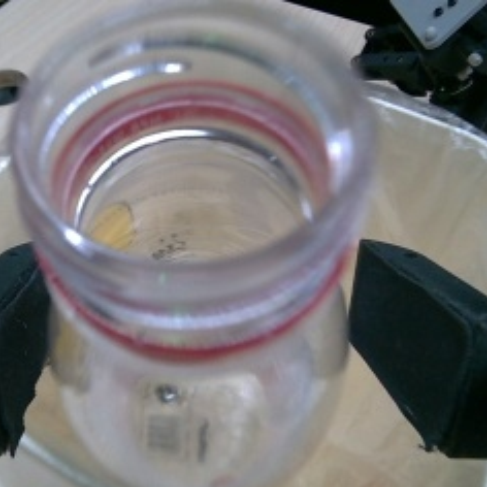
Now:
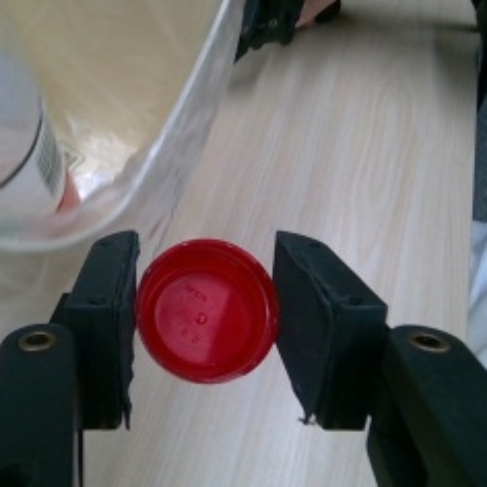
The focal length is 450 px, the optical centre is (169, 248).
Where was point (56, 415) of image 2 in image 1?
on the gripper
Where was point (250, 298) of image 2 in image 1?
moved
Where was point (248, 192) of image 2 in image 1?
hidden
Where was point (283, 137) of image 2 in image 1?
hidden
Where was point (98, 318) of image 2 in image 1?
on the gripper
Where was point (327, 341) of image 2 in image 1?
on the gripper
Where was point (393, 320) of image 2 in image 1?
out of view
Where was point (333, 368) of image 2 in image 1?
on the gripper
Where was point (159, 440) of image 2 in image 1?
out of view
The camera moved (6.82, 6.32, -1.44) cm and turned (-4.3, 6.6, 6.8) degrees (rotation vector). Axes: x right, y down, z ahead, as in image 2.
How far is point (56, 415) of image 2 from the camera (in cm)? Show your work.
Match in image 1: it moves with the camera, so can't triangulate
Estimated depth ≈ 5.6 cm
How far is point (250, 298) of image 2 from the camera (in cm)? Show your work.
Match in image 1: it moved, so can't triangulate
Estimated depth ≈ 9.5 cm
